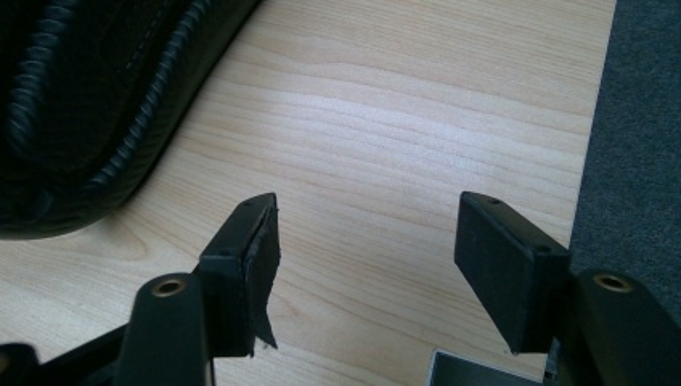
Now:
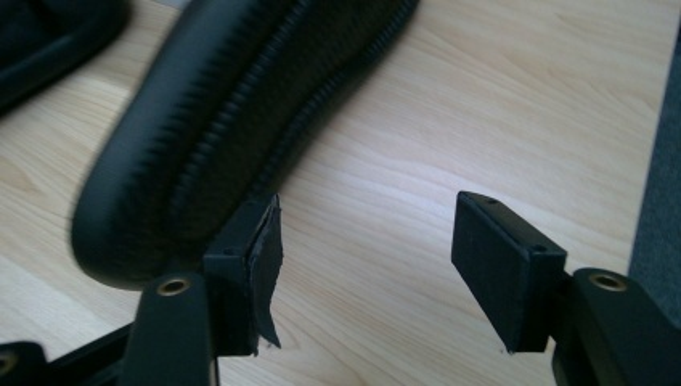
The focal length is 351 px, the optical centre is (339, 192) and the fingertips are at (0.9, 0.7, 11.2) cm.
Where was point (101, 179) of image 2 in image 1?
out of view
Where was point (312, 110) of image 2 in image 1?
[190, 32]
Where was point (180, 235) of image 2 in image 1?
[47, 168]
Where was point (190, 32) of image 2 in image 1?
out of view
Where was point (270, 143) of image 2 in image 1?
[142, 63]
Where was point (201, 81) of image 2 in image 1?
out of view
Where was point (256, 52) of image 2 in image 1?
out of view
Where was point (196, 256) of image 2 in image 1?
[81, 193]
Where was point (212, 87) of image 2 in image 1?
out of view
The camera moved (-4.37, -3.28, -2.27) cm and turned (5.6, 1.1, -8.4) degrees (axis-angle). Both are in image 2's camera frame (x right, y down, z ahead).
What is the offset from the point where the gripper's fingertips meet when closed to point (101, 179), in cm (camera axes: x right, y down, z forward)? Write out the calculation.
Same point in image 1: out of view, so can't triangulate
Depth ≈ 13.0 cm
Right of the camera = (x - centre x) * depth / focal length = (101 - 339) * 13.0 / 351 = -8.8 cm
Down from the camera = (y - centre y) * depth / focal length = (179 - 192) * 13.0 / 351 = -0.5 cm
From the fingertips = (right, down, depth) - fingertips = (-8.8, -0.5, 13.0) - (0.9, 0.7, 11.2) = (-9.7, -1.2, 1.8) cm
Between the fingers? no
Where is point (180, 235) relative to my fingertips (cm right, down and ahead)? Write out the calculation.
Same point in image 1: (47, 168)
Lens distortion: small
Corrected for the turn = (47, 168) rotated by (-5.6, -1.1, 8.4) degrees = (42, 159)
Shift in x = 42 - 180 = -138 px
Pixels from centre = 42 - 339 = -297 px
Depth = (focal length * move right - pixels from centre * move ahead) / shift = (351 * (-4.37) - (-297) * (-2.27)) / (-138) = (-1533.87 - 674.19) / (-138) = -2208.06 / (-138) = 16.0 cm
Right of the camera = (x - centre x) * depth / focal length = (180 - 339) * 16.0 / 351 = -7.2 cm
Down from the camera = (y - centre y) * depth / focal length = (235 - 192) * 16.0 / 351 = 2.0 cm
From the fingertips = (right, down, depth) - fingertips = (-7.2, 2.0, 16.0) - (0.9, 0.7, 11.2) = (-8.1, 1.3, 4.8) cm
Between the fingers? no
